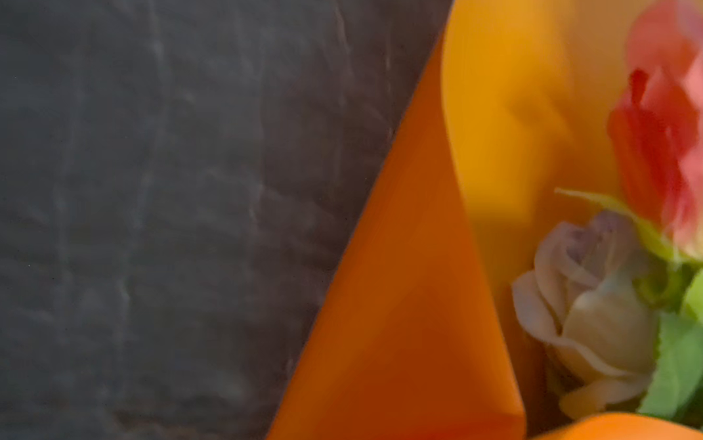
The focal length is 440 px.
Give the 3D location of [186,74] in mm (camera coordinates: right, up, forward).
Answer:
(-25, 21, 77)

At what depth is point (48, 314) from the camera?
0.069 m

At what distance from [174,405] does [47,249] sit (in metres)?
0.030

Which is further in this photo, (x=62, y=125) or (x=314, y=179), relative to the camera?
(x=314, y=179)

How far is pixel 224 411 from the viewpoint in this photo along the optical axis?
0.270 ft

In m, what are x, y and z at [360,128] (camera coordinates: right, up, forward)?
(0.003, 0.017, 0.094)

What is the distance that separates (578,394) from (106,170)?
103 mm

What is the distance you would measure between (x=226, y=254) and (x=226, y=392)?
0.078 feet

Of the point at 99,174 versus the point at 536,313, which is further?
the point at 536,313

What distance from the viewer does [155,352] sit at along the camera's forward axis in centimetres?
7.6

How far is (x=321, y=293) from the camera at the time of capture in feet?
0.301

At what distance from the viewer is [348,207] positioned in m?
0.094

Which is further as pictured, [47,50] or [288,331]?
[288,331]

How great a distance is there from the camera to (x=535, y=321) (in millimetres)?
102

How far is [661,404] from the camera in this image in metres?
0.087

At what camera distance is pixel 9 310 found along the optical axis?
66mm

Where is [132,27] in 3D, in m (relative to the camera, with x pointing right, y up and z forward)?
(-0.031, 0.025, 0.073)

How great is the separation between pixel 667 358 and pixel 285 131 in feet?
0.293

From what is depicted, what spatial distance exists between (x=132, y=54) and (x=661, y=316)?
0.347 ft

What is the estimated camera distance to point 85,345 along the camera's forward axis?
71 mm
